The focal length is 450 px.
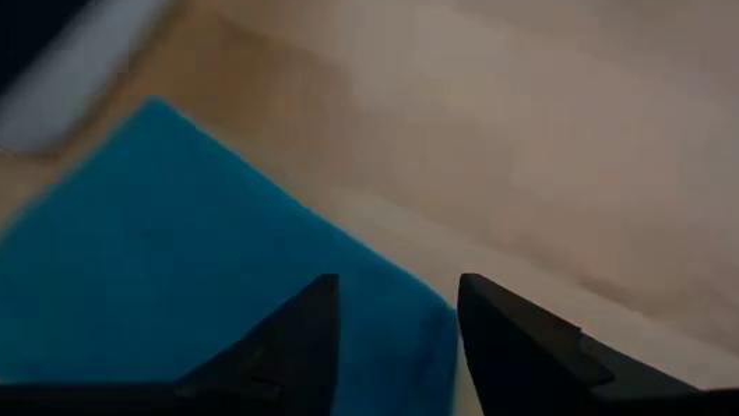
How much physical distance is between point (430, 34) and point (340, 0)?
1.42 inches

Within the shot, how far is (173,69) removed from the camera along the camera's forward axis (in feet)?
0.50

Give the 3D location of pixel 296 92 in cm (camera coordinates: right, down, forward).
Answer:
(-2.4, -3.8, 14.8)

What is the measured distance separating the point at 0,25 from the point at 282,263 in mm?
90

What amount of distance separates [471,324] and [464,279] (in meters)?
0.01

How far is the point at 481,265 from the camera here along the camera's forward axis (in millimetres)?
128

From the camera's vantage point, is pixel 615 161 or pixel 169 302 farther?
pixel 615 161

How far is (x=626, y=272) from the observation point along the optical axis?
0.13 meters

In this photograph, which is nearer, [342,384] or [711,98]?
[342,384]

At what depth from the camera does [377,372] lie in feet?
0.35

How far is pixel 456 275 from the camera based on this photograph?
0.13 m

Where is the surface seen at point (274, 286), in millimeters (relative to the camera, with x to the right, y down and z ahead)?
(-24, 20, 114)

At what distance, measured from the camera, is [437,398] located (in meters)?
0.11

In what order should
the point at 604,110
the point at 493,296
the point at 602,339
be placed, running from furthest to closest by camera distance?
the point at 604,110, the point at 602,339, the point at 493,296

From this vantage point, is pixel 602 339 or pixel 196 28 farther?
pixel 196 28

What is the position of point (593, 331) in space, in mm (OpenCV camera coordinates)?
(60, 33, 123)

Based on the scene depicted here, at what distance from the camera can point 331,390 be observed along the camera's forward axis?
91 mm

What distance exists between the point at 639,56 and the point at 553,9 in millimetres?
34

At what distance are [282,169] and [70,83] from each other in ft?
0.21

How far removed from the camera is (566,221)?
0.14m

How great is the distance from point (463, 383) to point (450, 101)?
0.09 metres

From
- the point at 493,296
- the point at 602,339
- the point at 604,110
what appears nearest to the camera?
the point at 493,296

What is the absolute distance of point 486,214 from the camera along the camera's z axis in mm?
135
